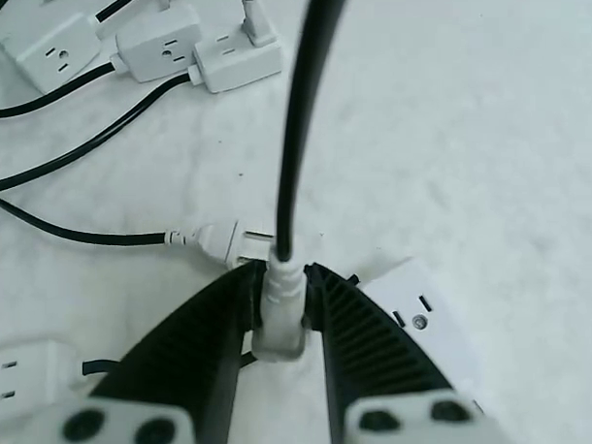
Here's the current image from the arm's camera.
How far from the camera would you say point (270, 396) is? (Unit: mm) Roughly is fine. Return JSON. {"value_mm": 179}
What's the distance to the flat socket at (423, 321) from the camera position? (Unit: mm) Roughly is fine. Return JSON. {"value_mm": 167}
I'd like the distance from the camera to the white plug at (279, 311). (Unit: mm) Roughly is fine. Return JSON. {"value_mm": 126}
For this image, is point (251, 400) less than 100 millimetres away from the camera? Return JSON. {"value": false}
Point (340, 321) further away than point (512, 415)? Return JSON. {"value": false}
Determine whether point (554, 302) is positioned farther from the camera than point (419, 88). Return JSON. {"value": false}
